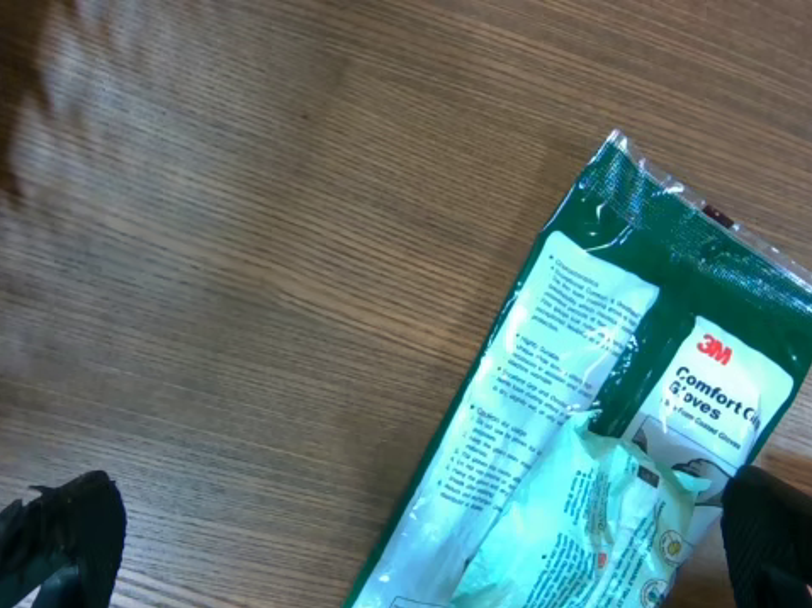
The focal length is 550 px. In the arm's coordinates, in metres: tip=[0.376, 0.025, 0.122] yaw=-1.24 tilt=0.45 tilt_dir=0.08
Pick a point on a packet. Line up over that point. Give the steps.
Packet: pixel (659, 328)
Spot straight below the gripper: (393, 380)
Error right in the picture: about 0.109 m
Error up in the picture: about 0.023 m
Picture right, in the arm's axes = (cos(yaw), sin(yaw)) = (cos(-1.24), sin(-1.24)) = (0.325, -0.946)
Picture up, in the arm's axes = (-sin(yaw), cos(yaw)) = (0.946, 0.325)
Move = error right * picture right + error up * picture up = 0.109 * (0.325, -0.946) + 0.023 * (0.946, 0.325) = (0.057, -0.096) m
New position = tip + move = (0.376, 0.025) + (0.057, -0.096) = (0.433, -0.071) m
Length of the move = sqrt(0.057^2 + (-0.096)^2) = 0.112 m
Lined up already (within 0.02 m)? 0.112 >= 0.02, so no
